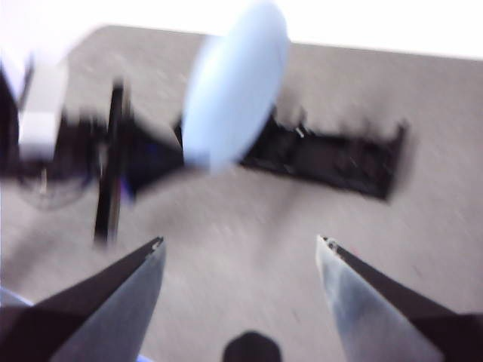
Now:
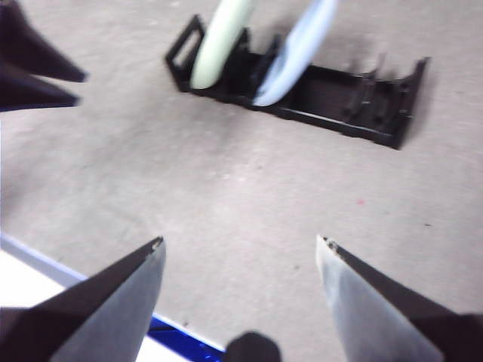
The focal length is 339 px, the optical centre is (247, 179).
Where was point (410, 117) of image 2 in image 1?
[395, 173]
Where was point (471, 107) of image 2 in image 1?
[451, 163]
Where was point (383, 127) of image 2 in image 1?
[372, 181]
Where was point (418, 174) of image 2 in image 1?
[407, 226]
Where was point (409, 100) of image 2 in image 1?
[394, 158]
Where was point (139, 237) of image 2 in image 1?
hidden
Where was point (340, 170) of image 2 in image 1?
[335, 223]
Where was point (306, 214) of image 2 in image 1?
[304, 266]
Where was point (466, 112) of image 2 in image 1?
[446, 168]
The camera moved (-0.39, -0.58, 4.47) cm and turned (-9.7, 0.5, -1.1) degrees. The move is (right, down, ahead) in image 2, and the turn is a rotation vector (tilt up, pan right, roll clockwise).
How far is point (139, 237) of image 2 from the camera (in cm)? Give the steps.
In image 1: hidden, so can't triangulate
Estimated depth ≈ 50.7 cm
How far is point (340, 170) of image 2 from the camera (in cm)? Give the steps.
In image 1: (335, 223)
Lens distortion: small
With the camera's turn undone = (335, 223) rotated by (9.7, -0.5, 1.1) degrees = (331, 167)
Parallax in x = 331 − 340 = -9 px, too small to triangulate
Estimated depth ≈ 51.7 cm
